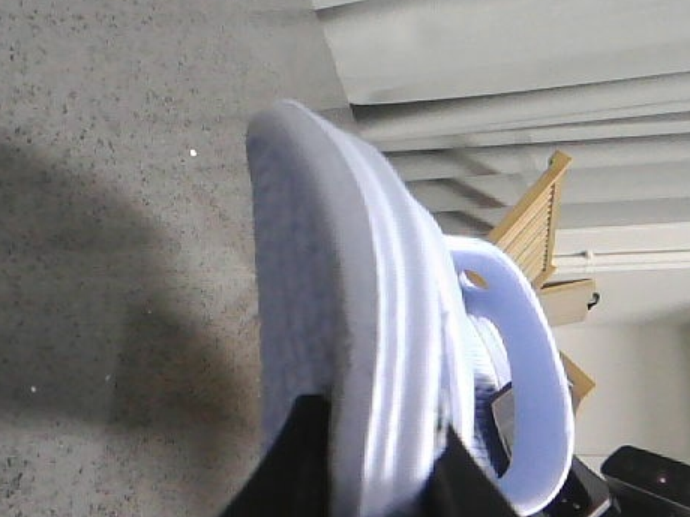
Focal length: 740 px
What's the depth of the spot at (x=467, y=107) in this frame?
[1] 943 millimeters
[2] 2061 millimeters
1
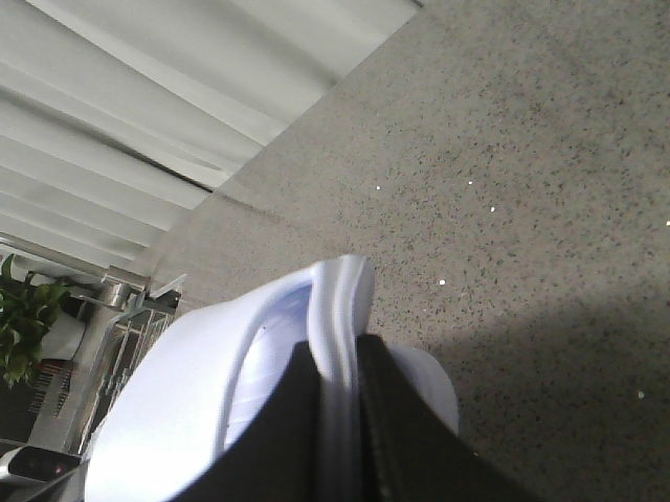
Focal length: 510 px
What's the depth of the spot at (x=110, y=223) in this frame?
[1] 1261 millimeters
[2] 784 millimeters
1
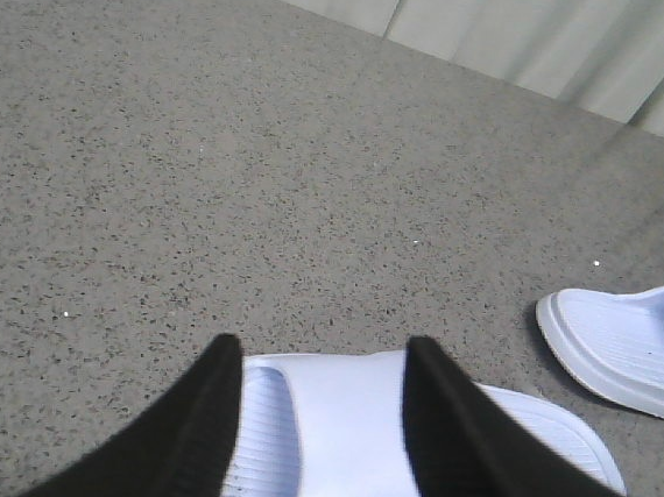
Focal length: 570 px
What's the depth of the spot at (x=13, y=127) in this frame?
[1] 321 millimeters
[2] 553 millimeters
1
